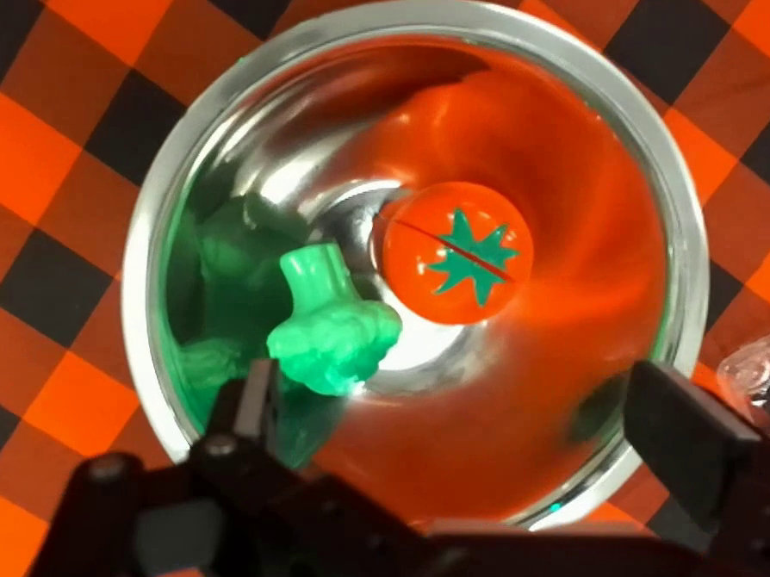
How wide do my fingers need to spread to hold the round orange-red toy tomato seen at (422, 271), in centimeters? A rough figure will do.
6 cm
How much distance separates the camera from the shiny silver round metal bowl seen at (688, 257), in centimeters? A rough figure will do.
20 cm
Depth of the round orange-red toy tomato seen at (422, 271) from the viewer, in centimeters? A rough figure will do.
24 cm
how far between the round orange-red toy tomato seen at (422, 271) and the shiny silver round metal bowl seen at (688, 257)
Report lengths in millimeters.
87 mm
